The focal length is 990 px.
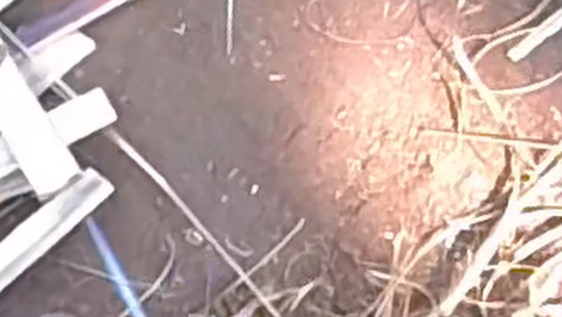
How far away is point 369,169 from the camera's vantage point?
78.3 centimetres

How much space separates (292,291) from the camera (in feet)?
2.396

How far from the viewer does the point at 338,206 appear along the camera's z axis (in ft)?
2.509

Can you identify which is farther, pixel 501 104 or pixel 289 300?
pixel 501 104

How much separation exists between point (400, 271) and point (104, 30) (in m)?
0.330

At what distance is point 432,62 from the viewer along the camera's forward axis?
82.7 centimetres

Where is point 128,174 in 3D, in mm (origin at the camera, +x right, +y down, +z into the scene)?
(-117, 12, 781)

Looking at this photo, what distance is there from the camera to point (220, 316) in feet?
2.407

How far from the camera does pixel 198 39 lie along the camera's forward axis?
2.775 feet

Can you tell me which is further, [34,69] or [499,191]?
[34,69]

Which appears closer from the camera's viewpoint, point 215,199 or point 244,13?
point 215,199

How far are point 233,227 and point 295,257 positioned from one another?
55 mm

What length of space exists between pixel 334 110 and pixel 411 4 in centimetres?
12.5

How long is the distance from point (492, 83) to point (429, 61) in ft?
0.186

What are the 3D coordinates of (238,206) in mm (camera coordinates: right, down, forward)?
(-32, 37, 774)

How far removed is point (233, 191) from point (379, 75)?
159mm

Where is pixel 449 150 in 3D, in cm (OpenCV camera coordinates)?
(13.4, -0.6, 78.5)

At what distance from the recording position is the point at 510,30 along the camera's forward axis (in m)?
0.831

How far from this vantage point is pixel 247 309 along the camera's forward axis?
2.398 feet

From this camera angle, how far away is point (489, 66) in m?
0.818

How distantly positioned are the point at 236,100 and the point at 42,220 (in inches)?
7.14
